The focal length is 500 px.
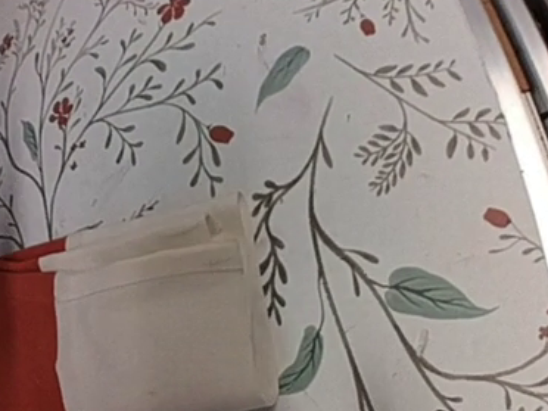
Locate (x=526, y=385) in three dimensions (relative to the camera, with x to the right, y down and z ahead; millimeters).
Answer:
(74, 53, 129)

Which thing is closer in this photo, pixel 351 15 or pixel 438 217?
pixel 438 217

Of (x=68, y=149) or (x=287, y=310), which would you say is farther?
(x=68, y=149)

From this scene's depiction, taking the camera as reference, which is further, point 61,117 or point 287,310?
point 61,117

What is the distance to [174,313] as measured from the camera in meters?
0.159

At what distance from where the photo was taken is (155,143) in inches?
7.83

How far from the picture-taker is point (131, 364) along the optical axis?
15.5 centimetres

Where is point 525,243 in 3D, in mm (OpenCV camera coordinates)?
(77, 12, 141)

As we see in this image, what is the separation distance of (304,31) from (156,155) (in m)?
0.077

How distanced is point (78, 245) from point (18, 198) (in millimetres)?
62

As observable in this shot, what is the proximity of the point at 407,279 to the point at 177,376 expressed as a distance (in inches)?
3.08

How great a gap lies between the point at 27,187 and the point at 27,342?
0.262ft

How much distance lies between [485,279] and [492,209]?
2.2 centimetres

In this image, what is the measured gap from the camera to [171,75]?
207 mm

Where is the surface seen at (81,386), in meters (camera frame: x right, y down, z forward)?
(-0.066, 0.063, 0.157)

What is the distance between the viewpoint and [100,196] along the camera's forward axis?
20.1 cm

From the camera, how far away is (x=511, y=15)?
0.167 m

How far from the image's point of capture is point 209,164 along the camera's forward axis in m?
0.187

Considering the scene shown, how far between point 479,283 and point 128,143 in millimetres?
147

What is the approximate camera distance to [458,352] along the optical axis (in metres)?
0.139

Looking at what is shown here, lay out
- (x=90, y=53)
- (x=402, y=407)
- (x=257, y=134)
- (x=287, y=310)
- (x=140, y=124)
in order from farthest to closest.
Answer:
(x=90, y=53) → (x=140, y=124) → (x=257, y=134) → (x=287, y=310) → (x=402, y=407)

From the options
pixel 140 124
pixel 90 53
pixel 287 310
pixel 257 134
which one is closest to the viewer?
pixel 287 310

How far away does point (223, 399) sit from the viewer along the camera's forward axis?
0.147 m
